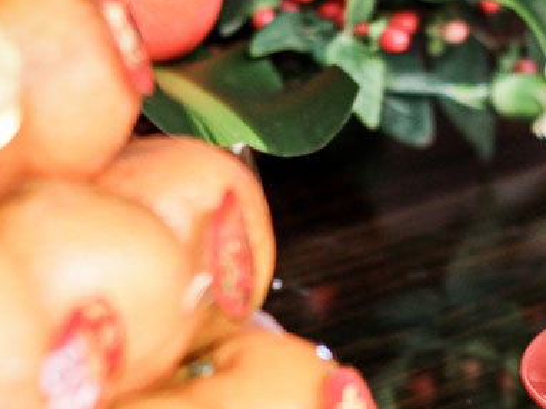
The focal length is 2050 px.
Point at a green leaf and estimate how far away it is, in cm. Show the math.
Pixel: (250, 105)
Edge pixels: (145, 99), (348, 113)
Size in pixels = sqrt((348 - 145)^2 + (113 - 99)^2) = 203 px
Real size ≈ 8.2 cm
Depth = focal length * real size / size in pixels = 2050 * 8.2 / 203 = 82.8 cm
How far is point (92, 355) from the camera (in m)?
0.504
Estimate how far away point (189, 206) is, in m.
0.544
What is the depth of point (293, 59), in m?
0.932
